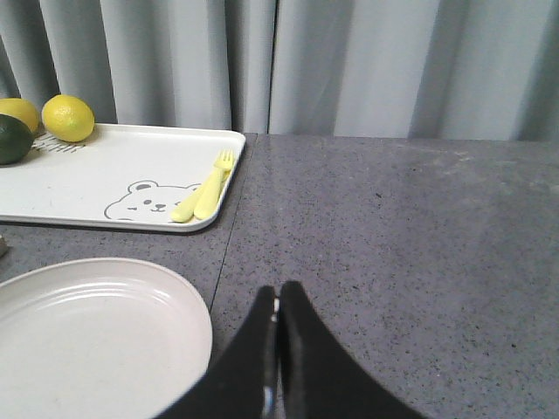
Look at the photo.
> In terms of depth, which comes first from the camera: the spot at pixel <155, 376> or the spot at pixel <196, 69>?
spot at pixel <155, 376>
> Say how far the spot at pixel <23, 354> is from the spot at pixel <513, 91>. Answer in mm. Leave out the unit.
699
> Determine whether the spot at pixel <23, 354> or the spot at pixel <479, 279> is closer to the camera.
spot at pixel <23, 354>
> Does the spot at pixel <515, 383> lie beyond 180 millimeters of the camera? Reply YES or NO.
YES
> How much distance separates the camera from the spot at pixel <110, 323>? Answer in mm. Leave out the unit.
344
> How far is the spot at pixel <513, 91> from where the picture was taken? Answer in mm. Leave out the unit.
658
